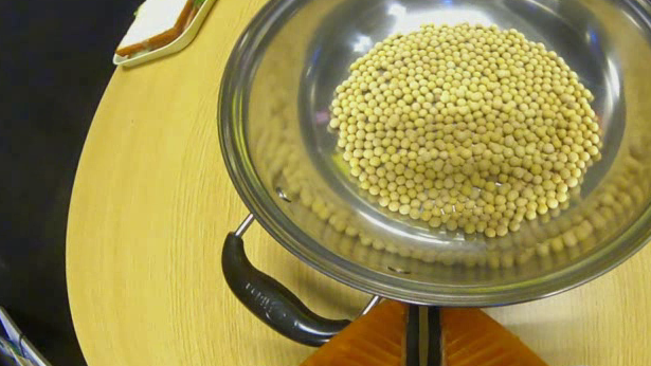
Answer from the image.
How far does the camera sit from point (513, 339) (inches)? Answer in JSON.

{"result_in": 3.6}

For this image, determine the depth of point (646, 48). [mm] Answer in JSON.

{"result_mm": 110}

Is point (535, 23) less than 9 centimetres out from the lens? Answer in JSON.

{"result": false}

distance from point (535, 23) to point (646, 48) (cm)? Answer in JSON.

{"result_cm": 8.4}

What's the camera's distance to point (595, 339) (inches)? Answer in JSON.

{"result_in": 5.0}

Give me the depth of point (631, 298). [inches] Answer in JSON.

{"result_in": 4.9}

